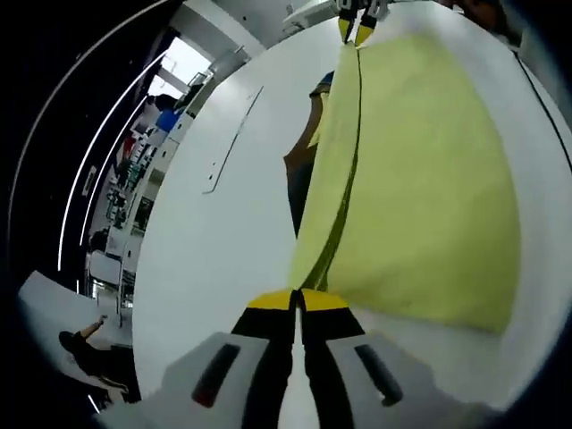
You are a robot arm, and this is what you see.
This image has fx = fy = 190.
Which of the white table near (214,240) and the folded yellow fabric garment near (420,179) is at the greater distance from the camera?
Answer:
white table
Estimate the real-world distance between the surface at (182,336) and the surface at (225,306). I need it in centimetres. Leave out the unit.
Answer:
15.3
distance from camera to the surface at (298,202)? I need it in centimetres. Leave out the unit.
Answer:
17.2
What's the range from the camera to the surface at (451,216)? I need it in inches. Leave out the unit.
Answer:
3.5
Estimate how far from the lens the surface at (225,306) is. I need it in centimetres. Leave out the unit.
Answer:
19.0
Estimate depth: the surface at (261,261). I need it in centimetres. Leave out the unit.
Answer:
18.3
